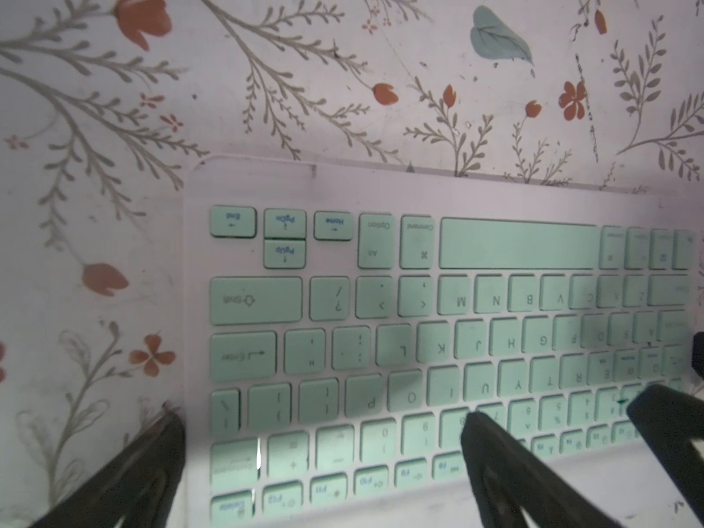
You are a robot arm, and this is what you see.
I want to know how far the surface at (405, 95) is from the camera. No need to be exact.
Around 0.11 metres.

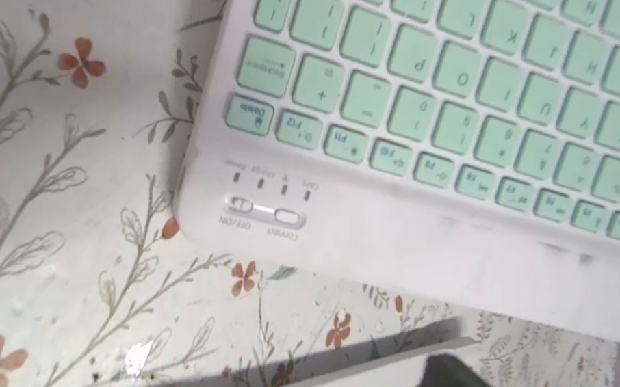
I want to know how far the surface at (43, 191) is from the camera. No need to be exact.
Around 0.10 metres.

